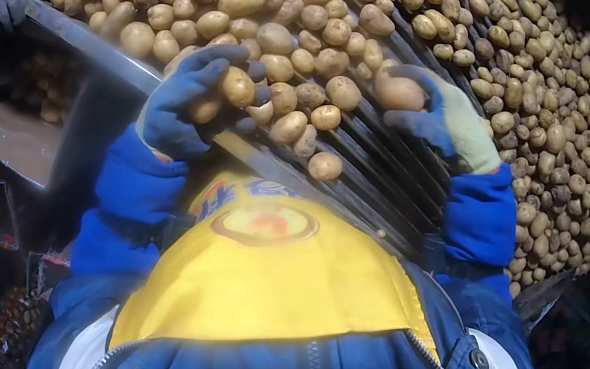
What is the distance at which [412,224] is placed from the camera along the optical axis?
524 millimetres

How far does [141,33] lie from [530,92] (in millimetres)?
677

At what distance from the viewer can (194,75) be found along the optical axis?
0.246 meters

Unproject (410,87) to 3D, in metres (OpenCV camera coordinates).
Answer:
(0.138, -0.120, 0.317)

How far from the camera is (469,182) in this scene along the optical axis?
28.7 centimetres

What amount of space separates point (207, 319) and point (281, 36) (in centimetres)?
33.0

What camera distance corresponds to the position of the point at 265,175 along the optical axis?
43.9cm

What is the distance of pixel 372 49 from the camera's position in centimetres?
37.4

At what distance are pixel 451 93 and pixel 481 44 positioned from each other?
0.802 feet

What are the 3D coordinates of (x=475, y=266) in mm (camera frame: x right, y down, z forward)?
(236, 99, 310)

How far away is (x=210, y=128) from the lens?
12.05 inches

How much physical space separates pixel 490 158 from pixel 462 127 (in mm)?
49

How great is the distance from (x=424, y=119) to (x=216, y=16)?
0.276 metres

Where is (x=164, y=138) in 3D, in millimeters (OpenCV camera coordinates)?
(-128, -48, 265)

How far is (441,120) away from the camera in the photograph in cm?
29.7

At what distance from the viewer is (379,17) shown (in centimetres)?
34.5

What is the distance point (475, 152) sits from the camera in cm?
28.1
